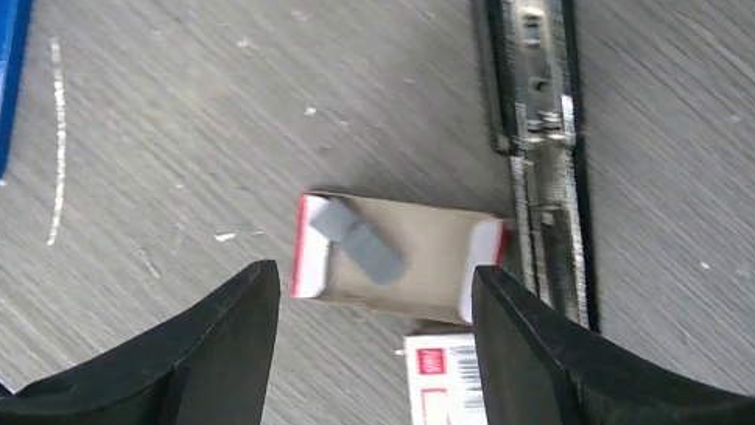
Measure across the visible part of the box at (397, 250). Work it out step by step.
Real span ≈ 3.9 cm
Edges: (390, 310), (404, 203)
Span in the image = √((404 - 390)² + (310 - 203)²) = 108 px
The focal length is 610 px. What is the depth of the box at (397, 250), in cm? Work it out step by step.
Distance from the camera = focal length × real span / span in the image = 610 × 3.9 / 108 = 22.0 cm
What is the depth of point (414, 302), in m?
0.22
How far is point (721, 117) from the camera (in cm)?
20.5
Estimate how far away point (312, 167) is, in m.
0.22
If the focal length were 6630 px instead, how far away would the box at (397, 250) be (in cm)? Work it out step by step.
Distance from the camera = focal length × real span / span in the image = 6630 × 3.9 / 108 = 239.4 cm
